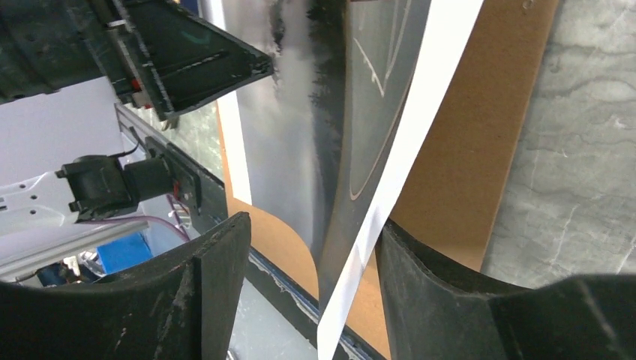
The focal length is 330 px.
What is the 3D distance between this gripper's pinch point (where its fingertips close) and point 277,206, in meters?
0.185

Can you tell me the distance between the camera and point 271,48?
0.868 feet

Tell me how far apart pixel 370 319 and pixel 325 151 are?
0.145 meters

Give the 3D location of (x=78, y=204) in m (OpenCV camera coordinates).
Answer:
(-0.321, 0.034, 0.422)

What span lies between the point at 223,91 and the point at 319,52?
0.236ft

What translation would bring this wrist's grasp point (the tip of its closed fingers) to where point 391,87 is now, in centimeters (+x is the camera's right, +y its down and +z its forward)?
(4.4, -7.1, 3.7)

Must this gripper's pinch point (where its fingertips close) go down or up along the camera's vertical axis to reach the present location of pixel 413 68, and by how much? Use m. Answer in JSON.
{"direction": "up", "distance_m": 0.076}

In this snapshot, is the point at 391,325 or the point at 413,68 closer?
the point at 391,325

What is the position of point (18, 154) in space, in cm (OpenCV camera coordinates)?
(-59.0, -4.7, 62.2)

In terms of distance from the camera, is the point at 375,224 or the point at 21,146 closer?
the point at 375,224

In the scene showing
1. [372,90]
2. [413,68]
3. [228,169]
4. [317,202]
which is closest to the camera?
[413,68]

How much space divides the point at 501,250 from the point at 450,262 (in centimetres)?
10.9

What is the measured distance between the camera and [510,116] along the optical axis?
15.2 cm

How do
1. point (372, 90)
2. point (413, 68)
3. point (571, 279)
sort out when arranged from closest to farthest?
point (571, 279) < point (413, 68) < point (372, 90)

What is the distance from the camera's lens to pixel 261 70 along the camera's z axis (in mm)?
225

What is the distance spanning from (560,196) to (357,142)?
11.7cm

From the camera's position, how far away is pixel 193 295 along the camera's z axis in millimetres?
83

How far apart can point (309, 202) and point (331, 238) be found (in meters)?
0.038

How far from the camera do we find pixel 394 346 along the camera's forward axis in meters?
0.104

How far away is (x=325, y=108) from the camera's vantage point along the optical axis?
240 millimetres

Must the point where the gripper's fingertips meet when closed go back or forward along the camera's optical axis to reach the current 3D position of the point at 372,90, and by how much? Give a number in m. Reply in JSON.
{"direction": "forward", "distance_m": 0.050}

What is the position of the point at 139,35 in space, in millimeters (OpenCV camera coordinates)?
(-97, -75, 170)

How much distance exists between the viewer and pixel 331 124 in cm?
24.0

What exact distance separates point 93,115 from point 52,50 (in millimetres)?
613

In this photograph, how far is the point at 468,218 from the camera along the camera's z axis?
0.181 meters

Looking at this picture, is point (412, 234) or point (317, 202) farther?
point (317, 202)

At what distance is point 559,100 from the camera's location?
139 mm
